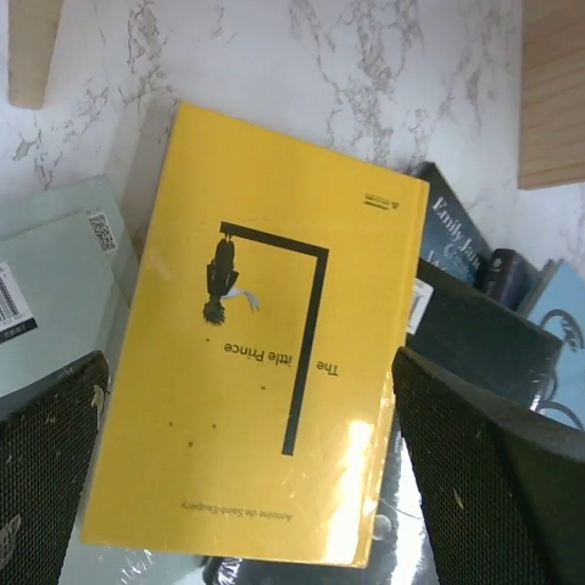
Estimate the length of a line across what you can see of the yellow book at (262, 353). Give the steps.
Physical size ≈ 21.4 cm
Opposite edges: (222, 554), (305, 142)
Size in pixels = √((305 − 222)² + (554 − 142)²) = 420 px
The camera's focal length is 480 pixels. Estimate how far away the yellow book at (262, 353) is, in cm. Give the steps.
Distance from the camera = focal length × physical size / size in pixels = 480 × 21.4 / 420 = 24.5 cm
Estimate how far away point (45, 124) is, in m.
0.24
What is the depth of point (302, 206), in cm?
25.4
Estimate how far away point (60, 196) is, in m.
0.23
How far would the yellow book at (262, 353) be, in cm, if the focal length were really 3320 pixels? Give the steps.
Distance from the camera = focal length × physical size / size in pixels = 3320 × 21.4 / 420 = 169.2 cm
